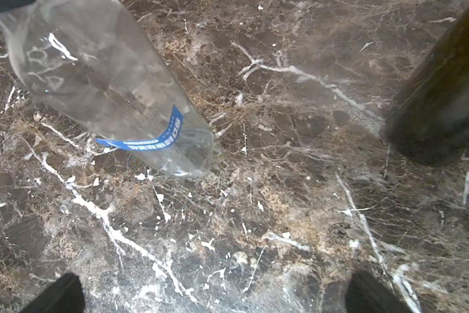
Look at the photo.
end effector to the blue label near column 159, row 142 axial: 10.2 centimeters
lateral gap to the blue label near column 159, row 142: left 3.8 centimeters
